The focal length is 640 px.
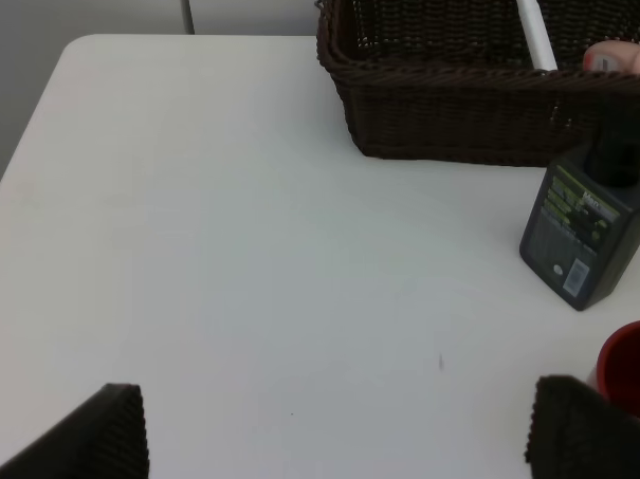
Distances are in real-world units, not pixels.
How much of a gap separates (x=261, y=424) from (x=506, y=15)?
1.388ft

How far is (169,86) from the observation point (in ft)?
1.956

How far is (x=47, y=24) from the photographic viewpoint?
67.2 centimetres

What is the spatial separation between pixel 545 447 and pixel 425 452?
0.270 meters

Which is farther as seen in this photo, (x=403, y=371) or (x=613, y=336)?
(x=403, y=371)

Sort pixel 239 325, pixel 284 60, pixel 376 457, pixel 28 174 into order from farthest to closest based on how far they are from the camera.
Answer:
pixel 284 60 > pixel 28 174 > pixel 239 325 > pixel 376 457

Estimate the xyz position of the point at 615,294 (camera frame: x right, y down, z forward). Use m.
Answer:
(0.202, 0.038, 0.442)

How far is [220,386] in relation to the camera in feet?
1.306

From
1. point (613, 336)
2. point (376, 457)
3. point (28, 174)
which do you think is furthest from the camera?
point (28, 174)

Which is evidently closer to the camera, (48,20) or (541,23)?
(541,23)

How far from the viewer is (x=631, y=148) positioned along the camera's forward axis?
1.153 feet

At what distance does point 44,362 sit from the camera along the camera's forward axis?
410mm

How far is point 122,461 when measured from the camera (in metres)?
0.108

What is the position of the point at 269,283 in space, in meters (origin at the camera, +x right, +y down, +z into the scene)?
(-0.036, 0.031, 0.449)

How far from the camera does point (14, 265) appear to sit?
0.459 m

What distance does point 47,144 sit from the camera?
543mm

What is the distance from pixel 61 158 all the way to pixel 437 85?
1.013 ft

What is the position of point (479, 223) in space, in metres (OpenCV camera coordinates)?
(0.121, -0.012, 0.485)

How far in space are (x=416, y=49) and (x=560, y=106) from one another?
195mm

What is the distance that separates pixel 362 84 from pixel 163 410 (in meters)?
0.254

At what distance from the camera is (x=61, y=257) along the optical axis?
46.5 cm

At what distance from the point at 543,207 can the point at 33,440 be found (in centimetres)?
34.1

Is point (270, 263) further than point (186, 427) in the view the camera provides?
Yes
